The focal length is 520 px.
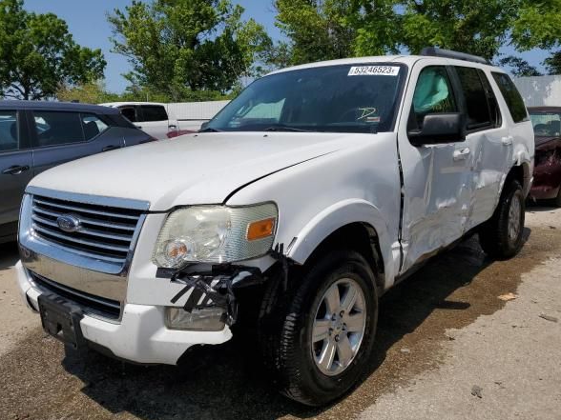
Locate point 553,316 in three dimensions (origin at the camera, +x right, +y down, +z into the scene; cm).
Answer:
(201, 79, 386)

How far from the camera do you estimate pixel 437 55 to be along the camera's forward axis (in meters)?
4.19

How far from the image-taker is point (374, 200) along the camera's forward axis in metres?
2.84

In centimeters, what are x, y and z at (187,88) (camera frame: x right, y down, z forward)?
(-656, -861, 3661)

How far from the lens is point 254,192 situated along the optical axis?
7.24 feet

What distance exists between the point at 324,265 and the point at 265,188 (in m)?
0.51

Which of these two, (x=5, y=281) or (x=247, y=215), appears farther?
(x=5, y=281)

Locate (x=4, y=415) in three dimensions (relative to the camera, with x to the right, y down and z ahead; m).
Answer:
(-1.47, 1.09, 2.73)

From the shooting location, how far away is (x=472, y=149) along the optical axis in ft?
13.0

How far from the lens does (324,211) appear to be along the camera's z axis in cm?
248

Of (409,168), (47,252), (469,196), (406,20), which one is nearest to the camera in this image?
(47,252)

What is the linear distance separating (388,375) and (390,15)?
46.7ft

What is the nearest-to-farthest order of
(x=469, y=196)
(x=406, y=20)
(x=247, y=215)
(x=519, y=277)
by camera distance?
(x=247, y=215) → (x=469, y=196) → (x=519, y=277) → (x=406, y=20)

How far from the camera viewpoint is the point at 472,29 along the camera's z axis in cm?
1513

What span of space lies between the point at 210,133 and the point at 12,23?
42.2 meters

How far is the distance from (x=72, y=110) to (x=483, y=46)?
1411 cm

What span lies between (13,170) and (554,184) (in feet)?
23.0

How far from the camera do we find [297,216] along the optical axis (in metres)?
2.37

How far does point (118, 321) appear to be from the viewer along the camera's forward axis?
226 centimetres

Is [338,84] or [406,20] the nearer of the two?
[338,84]

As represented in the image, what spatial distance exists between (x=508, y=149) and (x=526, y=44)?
424 inches

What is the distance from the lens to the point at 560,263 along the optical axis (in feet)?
17.0

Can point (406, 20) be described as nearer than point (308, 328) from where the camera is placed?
No
